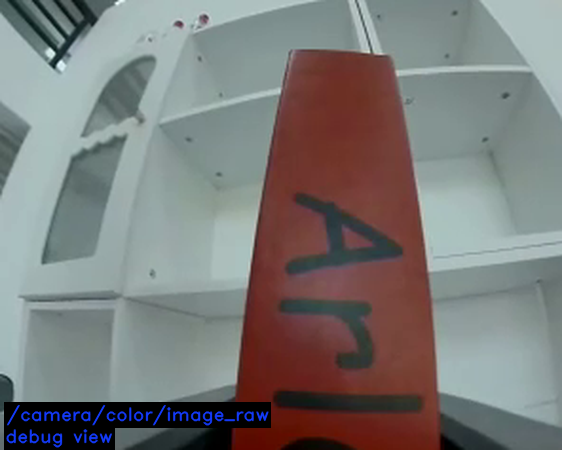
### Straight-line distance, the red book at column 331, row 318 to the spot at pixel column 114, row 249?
43.5 cm

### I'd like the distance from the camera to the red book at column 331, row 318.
6.6 cm

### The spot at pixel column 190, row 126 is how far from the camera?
53.2 cm

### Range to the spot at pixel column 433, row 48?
63.5 cm

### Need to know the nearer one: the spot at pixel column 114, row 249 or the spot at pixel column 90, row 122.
The spot at pixel column 114, row 249

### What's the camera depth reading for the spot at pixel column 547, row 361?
36.6 cm

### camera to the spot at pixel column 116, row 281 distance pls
38.9 cm

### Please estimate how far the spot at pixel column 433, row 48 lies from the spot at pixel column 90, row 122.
87.4 cm

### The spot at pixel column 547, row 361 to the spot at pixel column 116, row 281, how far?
74.5 cm

